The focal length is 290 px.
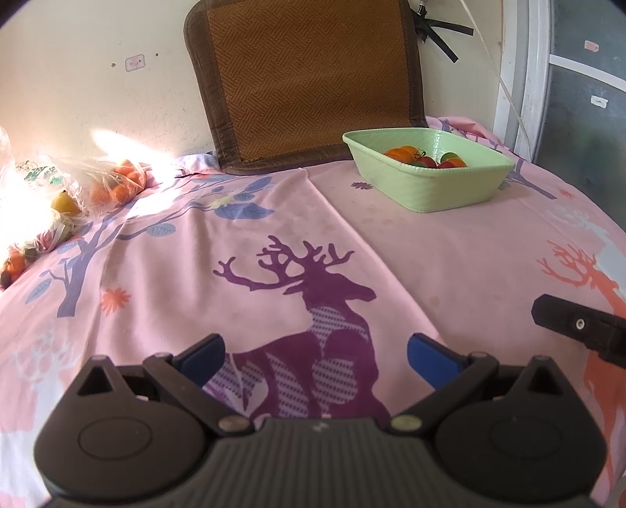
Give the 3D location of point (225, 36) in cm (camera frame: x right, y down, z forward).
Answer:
(-14.5, -35.5, 32.0)

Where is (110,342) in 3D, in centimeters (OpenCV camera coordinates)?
(-15.2, 5.3, 16.7)

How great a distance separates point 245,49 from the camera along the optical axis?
0.347 metres

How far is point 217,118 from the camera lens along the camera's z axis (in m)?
0.409

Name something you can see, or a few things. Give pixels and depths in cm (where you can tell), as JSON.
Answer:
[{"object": "light green basket", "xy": [438, 188], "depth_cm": 25.3}, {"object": "grey door", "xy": [587, 117]}, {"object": "brown woven mat", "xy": [309, 77], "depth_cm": 40.1}, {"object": "yellow fruit", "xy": [65, 203]}]

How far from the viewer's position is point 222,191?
0.352 m

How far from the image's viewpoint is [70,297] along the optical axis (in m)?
0.202

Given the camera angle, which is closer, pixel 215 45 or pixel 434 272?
pixel 434 272

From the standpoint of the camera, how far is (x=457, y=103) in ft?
1.694

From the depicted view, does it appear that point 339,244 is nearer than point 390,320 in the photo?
No

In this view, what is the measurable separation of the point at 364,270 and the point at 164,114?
0.420 meters

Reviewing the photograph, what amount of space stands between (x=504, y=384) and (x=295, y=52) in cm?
49.3

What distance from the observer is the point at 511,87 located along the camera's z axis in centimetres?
47.0

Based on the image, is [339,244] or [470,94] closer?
[339,244]

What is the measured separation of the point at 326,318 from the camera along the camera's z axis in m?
0.184

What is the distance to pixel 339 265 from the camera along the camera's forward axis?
0.736ft

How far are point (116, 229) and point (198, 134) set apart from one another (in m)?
0.227

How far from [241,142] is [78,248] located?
0.306 m
